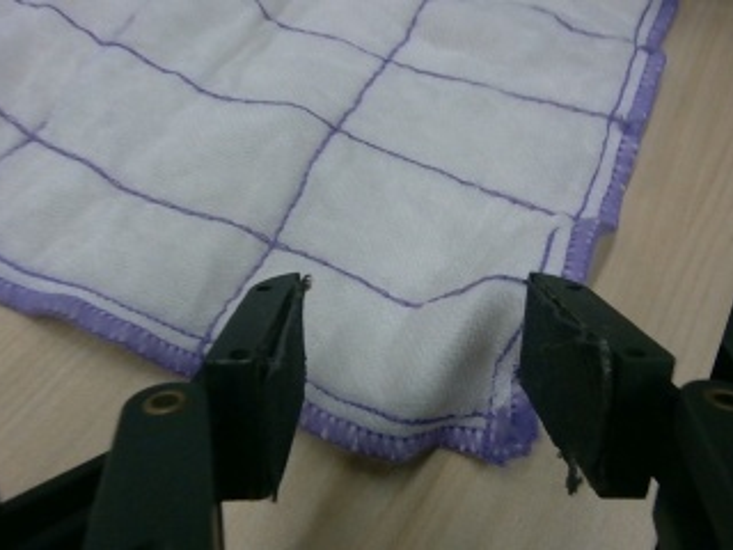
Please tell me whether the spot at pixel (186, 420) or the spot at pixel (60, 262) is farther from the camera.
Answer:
The spot at pixel (60, 262).
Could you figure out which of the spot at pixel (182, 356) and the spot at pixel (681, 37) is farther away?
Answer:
The spot at pixel (681, 37).
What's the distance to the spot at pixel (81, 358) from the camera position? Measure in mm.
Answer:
127 millimetres.
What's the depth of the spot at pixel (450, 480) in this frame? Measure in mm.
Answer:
115 millimetres.
